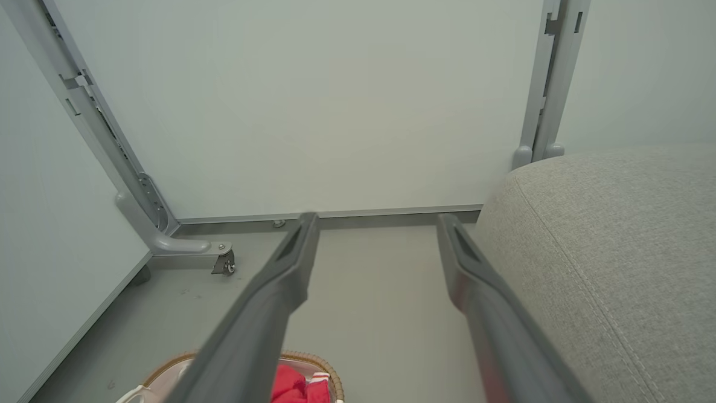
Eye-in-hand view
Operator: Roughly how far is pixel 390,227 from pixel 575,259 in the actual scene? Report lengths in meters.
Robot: 0.581
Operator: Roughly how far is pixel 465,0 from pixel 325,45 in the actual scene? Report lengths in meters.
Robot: 0.271
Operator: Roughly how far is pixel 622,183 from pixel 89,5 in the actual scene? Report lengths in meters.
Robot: 0.940
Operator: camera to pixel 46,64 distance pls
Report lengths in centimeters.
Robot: 52.9
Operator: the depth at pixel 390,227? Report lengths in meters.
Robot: 0.836
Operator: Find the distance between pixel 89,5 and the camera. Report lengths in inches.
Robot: 22.1
